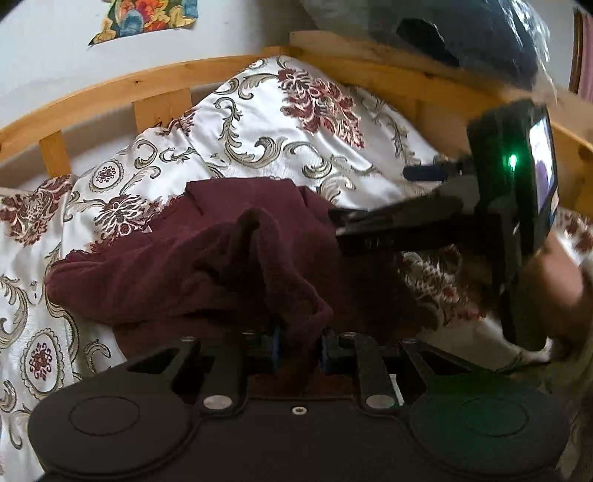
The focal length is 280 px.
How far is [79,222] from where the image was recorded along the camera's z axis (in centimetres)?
27.4

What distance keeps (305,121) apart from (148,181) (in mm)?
246

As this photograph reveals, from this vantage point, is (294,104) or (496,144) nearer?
(496,144)

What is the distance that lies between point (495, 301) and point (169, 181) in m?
0.386

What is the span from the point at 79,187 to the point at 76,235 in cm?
12.5

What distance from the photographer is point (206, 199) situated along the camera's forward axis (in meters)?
0.306

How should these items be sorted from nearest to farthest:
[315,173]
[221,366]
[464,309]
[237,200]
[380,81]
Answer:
[221,366], [464,309], [237,200], [315,173], [380,81]

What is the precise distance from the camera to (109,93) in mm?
329

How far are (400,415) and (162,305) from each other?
17.9 cm

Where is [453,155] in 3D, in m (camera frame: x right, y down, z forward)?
(0.277, -0.180, 0.418)

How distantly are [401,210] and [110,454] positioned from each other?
19.0 cm

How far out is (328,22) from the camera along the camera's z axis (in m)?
0.409

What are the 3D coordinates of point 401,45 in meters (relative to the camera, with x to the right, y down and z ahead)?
(0.167, -0.346, 0.334)

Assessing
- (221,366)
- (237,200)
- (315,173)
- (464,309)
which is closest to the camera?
(221,366)

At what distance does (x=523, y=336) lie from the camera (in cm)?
15.8

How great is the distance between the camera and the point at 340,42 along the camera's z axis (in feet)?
1.497

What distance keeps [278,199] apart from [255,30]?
20.60 inches

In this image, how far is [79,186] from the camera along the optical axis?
324 millimetres

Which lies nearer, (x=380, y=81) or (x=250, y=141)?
(x=250, y=141)

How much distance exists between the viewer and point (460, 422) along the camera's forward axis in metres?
0.046

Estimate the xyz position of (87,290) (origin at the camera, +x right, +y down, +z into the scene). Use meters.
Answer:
(-0.180, 0.029, 0.184)

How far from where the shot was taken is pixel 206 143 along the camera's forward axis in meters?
0.377

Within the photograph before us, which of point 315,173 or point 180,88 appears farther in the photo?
point 180,88
